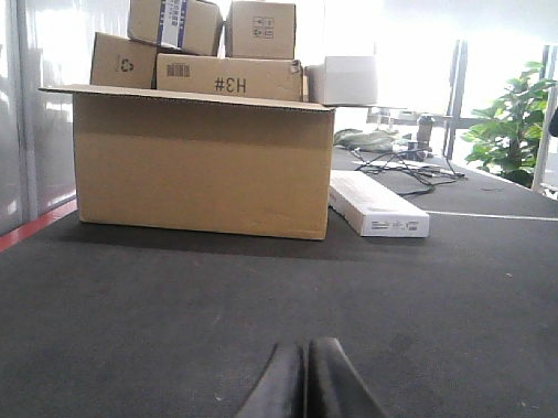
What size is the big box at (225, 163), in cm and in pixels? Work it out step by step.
Real span ≈ 43.6 cm
Edge pixels: (75, 152), (329, 172)
Span in pixels = √((329 − 75)² + (172 − 152)²) = 255 px
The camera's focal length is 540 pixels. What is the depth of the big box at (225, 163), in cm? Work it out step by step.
Distance = focal length × real span ÷ span in pixels = 540 × 43.6 ÷ 255 = 92.3 cm
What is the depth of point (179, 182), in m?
0.959
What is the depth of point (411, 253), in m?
0.964
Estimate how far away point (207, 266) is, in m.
0.815
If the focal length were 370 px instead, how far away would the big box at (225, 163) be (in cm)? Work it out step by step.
Distance = focal length × real span ÷ span in pixels = 370 × 43.6 ÷ 255 = 63.3 cm
